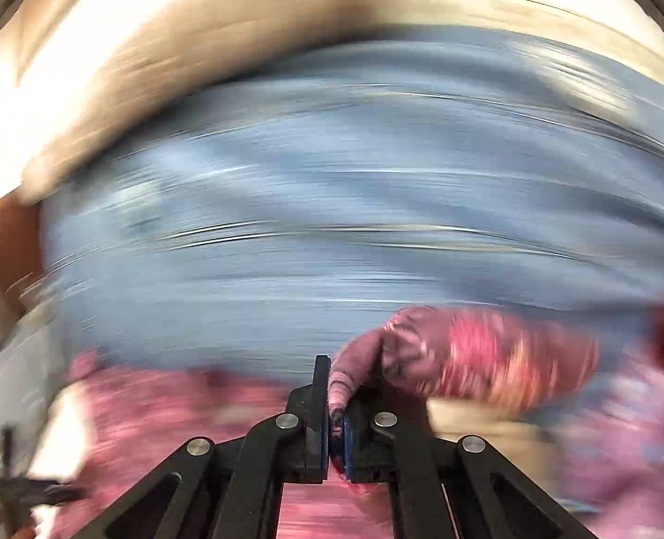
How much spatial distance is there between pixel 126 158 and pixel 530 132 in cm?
46.3

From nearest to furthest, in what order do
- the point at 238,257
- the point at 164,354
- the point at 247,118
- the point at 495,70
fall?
the point at 495,70 → the point at 247,118 → the point at 238,257 → the point at 164,354

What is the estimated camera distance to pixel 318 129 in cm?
21.2

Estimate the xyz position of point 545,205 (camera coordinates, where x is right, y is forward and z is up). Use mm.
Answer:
(159, 168, 51)

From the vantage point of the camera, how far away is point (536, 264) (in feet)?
0.589

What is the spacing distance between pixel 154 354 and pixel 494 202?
1.540ft

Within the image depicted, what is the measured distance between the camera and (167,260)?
32.2 cm

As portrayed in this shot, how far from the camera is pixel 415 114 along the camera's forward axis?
0.183 meters

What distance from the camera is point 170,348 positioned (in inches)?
13.83

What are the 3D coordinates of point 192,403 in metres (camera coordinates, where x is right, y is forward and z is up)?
(-0.180, 0.310, -0.170)

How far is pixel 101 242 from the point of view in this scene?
372 mm

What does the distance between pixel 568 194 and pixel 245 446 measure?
245 mm

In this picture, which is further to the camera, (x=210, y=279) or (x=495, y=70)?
(x=210, y=279)

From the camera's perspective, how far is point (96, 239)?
377 millimetres

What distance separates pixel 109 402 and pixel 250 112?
455 mm

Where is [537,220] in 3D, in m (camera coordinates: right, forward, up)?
(0.154, 0.173, 0.039)

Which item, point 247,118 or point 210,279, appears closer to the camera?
point 247,118

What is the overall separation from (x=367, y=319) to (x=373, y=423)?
0.576 feet

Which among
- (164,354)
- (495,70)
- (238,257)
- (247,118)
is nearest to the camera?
(495,70)

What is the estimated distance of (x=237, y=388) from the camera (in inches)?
12.33

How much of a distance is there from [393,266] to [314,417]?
0.166 meters

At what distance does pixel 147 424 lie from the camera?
290mm

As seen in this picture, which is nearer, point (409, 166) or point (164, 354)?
point (409, 166)
